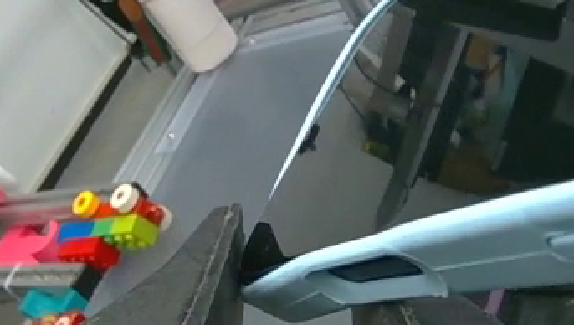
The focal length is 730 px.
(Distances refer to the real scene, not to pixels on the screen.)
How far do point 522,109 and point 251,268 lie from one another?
5.9cm

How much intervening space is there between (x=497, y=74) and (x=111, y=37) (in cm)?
328.0

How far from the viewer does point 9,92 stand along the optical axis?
2.779 m

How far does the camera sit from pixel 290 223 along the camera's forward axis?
0.127 metres

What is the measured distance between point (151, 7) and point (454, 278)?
828 millimetres

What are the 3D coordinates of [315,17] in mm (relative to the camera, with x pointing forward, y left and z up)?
(899, -36, 181)

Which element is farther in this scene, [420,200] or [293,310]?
[293,310]

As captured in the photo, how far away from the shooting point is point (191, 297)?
96 millimetres

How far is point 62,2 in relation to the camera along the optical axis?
302.1 cm

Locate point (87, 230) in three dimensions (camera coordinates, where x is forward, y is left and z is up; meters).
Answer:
(0.760, 0.205, -0.069)

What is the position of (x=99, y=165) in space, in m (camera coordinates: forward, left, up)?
(2.825, 0.721, -0.008)

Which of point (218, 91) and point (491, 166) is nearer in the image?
point (491, 166)

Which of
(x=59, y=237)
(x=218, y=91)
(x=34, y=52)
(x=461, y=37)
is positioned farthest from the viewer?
(x=34, y=52)

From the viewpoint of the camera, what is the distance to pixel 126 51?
3.289m

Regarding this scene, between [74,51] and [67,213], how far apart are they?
7.690 ft

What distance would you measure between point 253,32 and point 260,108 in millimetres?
180

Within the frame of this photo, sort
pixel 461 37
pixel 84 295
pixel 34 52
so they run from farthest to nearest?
pixel 34 52, pixel 84 295, pixel 461 37

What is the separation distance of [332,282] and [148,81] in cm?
308.5

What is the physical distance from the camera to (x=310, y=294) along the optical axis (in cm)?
11.2

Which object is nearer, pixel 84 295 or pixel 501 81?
pixel 501 81

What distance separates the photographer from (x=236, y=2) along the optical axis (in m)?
1.164

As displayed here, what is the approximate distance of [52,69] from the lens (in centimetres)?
295.4

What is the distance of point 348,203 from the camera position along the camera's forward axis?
114 millimetres
